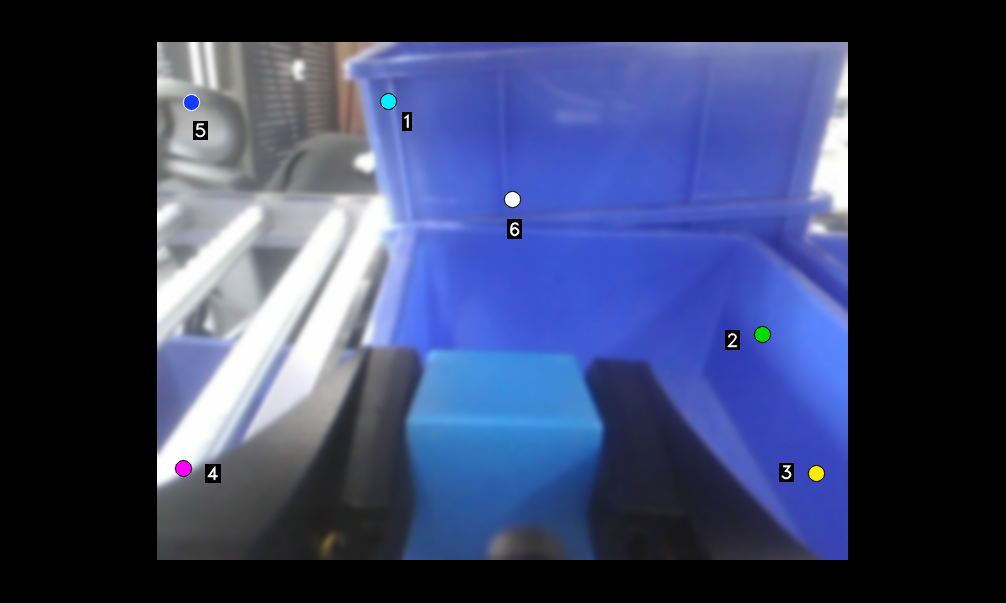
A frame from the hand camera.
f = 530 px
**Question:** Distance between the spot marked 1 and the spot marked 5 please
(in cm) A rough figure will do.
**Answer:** About 77 centimeters

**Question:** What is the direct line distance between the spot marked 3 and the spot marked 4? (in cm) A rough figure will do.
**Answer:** About 51 centimeters

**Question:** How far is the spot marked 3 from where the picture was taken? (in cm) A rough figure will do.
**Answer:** About 40 centimeters

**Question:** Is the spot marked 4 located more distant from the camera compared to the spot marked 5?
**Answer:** No

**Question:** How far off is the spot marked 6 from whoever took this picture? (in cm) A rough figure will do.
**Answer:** About 53 centimeters

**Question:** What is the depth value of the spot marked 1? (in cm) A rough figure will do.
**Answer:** About 48 centimeters

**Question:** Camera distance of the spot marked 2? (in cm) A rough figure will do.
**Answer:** About 48 centimeters

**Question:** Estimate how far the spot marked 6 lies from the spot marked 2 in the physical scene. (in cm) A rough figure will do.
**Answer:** About 26 centimeters

